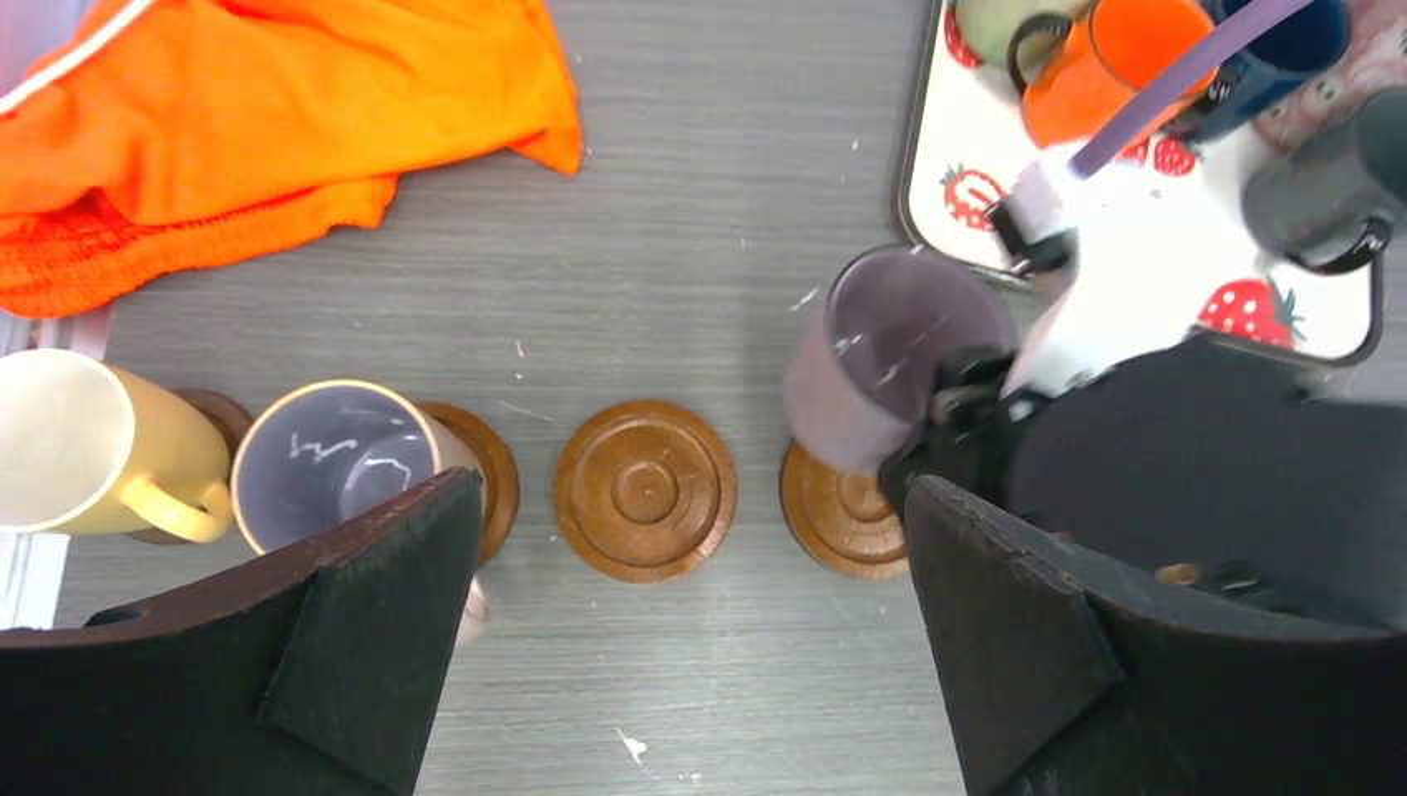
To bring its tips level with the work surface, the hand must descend 29.1 centimetres.
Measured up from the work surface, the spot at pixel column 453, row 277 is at 0.0 centimetres.
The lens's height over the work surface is 44.0 centimetres.
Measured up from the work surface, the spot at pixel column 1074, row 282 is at 26.4 centimetres.
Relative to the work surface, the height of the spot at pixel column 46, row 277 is 2.4 centimetres.
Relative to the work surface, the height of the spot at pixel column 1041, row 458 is 29.8 centimetres.
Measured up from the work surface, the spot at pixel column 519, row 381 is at 0.0 centimetres.
